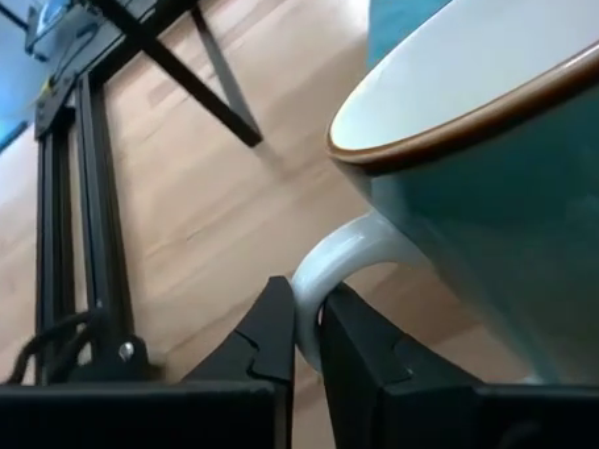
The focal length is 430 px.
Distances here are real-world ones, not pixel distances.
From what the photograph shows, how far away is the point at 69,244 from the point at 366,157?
11.53 inches

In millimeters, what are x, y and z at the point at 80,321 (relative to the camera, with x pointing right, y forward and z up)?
(-124, 234, -55)

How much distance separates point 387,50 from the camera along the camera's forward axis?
237mm

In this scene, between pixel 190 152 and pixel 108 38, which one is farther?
pixel 108 38

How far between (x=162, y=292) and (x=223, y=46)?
203mm

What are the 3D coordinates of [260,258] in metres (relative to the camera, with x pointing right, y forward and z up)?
(-0.023, 0.243, -0.019)

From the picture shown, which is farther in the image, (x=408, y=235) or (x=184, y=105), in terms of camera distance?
(x=184, y=105)

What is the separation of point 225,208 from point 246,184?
2.0cm

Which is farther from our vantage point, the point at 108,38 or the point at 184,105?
the point at 108,38

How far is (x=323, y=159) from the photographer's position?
9.87 inches

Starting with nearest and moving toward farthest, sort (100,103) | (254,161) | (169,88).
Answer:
1. (254,161)
2. (169,88)
3. (100,103)

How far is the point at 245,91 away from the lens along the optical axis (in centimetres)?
30.7

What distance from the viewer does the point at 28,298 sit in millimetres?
316

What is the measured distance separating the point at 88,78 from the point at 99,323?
27.7 cm

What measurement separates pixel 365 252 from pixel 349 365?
1.18 inches

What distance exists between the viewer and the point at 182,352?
0.24 metres

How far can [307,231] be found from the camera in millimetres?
236

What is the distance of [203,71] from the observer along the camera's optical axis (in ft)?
1.12

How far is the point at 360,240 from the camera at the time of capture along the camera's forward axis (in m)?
0.10

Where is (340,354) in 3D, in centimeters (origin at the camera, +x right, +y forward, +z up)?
(0.7, 7.7, -2.4)

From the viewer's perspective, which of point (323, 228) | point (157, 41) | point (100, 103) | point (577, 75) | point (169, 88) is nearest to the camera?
point (577, 75)

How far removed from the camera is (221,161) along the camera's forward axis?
288mm

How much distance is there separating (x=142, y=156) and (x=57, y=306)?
12.9cm
